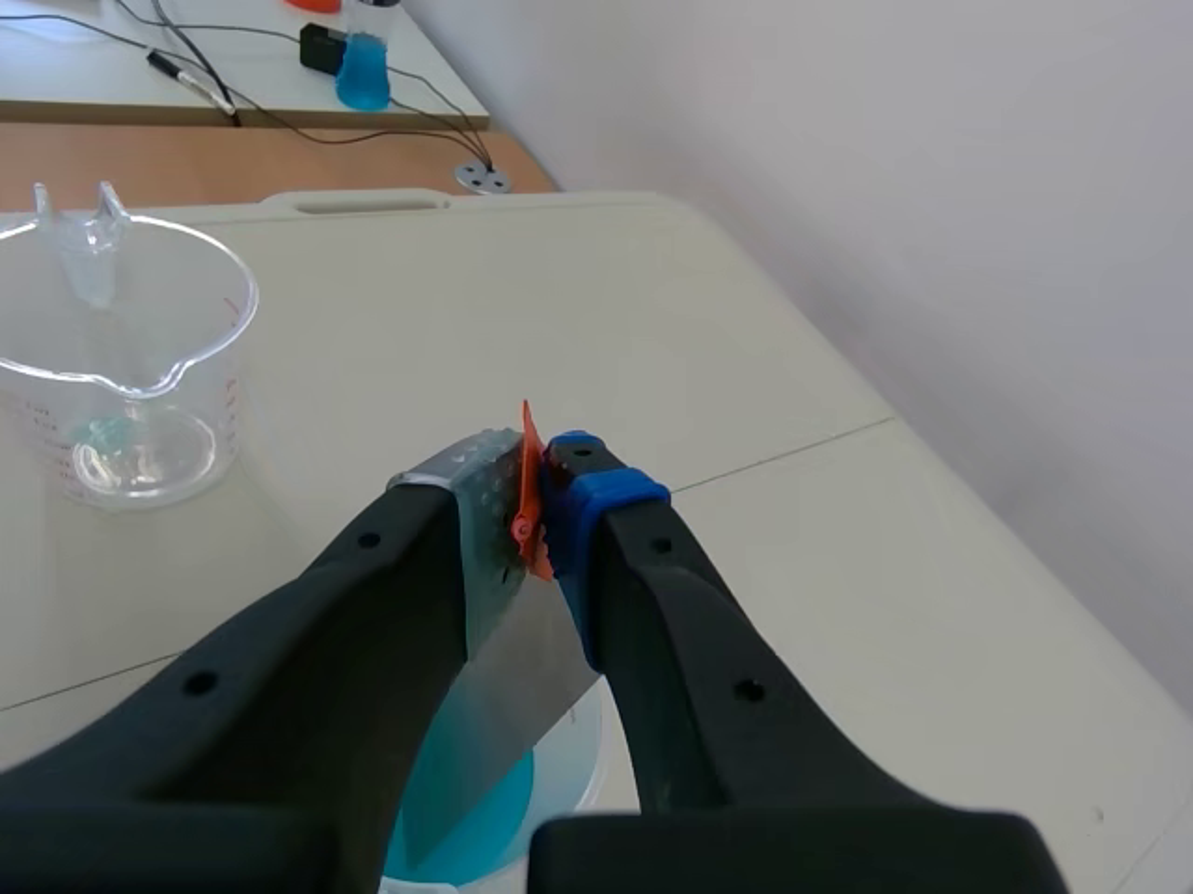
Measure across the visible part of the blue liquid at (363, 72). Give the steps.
True size ≈ 5.8 cm
Endpoints: (340, 72), (386, 72)
Apparent size = 386 - 340 = 46 px
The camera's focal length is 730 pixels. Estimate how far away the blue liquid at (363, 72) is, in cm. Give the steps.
Depth = focal length * true size / apparent size = 730 * 5.8 / 46 = 92.0 cm
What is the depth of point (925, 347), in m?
0.620
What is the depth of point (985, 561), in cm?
42.1
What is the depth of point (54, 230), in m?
0.264
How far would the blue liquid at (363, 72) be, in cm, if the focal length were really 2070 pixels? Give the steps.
Depth = focal length * true size / apparent size = 2070 * 5.8 / 46 = 261.0 cm
